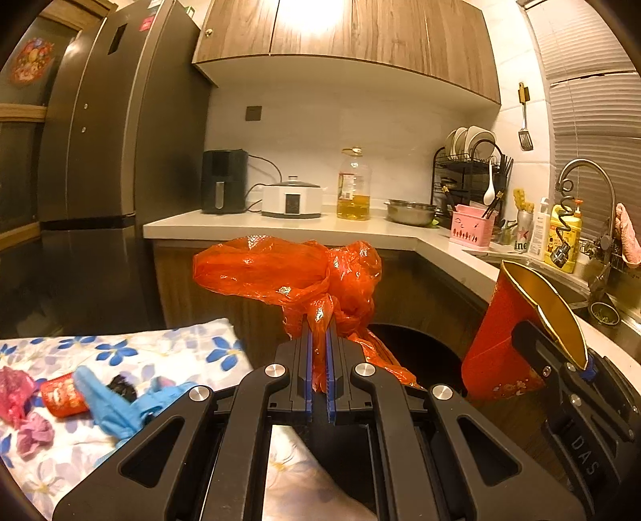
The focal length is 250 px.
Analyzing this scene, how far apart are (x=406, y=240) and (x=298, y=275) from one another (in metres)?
0.731

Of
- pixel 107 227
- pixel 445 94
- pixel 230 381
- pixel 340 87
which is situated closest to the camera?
pixel 230 381

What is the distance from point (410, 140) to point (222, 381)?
140.6cm

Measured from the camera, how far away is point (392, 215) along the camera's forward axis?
115.7 centimetres

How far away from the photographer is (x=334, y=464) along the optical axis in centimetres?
24.9

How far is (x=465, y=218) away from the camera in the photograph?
73.3 cm

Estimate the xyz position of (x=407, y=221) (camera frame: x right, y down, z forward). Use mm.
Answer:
(418, -193, 1111)

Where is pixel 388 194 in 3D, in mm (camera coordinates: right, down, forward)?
(384, -378, 1298)

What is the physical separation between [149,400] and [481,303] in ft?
2.017

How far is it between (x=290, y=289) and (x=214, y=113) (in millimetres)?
1430

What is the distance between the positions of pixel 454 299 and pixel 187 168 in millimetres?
1224

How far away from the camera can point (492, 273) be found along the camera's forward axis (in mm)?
442

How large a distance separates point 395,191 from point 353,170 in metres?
0.364

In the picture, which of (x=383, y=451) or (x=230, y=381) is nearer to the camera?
(x=383, y=451)

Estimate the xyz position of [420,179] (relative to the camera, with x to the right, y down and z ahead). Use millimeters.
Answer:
(578, -474, 1280)

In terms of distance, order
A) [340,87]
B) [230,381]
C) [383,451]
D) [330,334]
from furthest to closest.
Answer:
[340,87] → [230,381] → [330,334] → [383,451]

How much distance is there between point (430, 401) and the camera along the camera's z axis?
2.42 inches

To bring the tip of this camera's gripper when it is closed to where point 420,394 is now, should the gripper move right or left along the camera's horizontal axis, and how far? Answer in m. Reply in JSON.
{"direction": "right", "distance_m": 0.035}

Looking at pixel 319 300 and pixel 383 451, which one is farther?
pixel 319 300

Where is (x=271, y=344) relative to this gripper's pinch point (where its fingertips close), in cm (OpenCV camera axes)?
(-18.3, 27.9, 77.4)

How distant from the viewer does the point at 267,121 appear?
3.797 feet

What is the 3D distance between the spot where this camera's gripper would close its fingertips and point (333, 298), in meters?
0.021

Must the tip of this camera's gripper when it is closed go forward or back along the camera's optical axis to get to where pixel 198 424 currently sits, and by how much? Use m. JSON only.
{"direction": "back", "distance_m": 0.080}

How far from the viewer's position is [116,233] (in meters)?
0.619

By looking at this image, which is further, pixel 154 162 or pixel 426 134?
pixel 426 134

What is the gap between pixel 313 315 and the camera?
11.2cm

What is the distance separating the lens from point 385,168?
1.257m
